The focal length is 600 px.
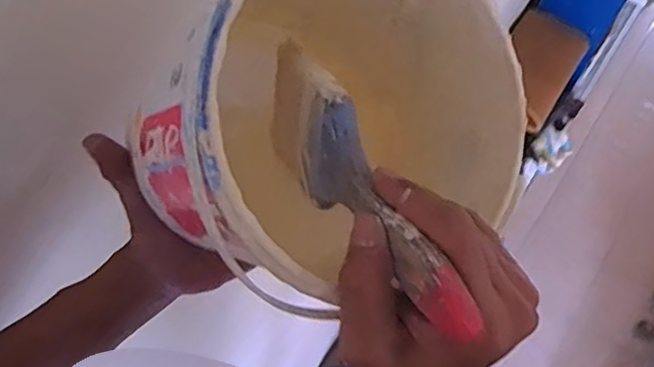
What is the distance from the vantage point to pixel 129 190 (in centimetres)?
40.4

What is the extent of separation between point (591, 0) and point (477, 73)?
2120mm

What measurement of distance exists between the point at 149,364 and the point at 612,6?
6.946 ft

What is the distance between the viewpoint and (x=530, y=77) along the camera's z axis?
6.957 ft

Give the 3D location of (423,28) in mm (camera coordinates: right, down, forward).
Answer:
(57, -91, 350)

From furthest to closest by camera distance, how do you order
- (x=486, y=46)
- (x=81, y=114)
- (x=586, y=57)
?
(x=586, y=57), (x=81, y=114), (x=486, y=46)

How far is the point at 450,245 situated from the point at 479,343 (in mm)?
44

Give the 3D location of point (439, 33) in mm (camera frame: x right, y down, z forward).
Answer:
(65, -86, 343)

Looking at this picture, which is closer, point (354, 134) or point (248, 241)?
point (248, 241)

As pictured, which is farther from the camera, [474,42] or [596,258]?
[596,258]

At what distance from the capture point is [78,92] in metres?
0.45

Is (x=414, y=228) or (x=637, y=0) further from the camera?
(x=637, y=0)

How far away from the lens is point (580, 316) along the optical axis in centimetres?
252.1

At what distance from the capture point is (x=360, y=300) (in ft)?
0.83

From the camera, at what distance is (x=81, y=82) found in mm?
438

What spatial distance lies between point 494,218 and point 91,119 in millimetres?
320

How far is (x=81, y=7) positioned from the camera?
0.39 m

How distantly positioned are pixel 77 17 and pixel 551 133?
2331 mm

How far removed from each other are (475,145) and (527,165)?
6.908ft

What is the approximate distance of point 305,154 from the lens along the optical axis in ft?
1.06

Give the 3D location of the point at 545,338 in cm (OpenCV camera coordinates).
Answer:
(92.8, 66.0, 253.8)

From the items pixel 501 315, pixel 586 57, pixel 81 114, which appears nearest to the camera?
pixel 501 315

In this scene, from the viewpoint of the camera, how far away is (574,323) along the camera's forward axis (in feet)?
8.26
